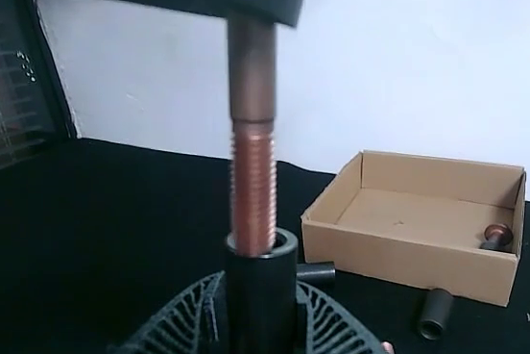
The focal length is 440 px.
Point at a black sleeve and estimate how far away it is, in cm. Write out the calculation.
Position in the image: (262, 310)
Opposite edges: (225, 301), (295, 302)
Size in pixels = sqrt((295 - 225)^2 + (302 - 301)^2) = 70 px
Real size ≈ 1.8 cm
Depth = focal length * real size / size in pixels = 440 * 1.8 / 70 = 11.3 cm
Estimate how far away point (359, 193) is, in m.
0.334
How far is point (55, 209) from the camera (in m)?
0.386
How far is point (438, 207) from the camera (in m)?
0.303
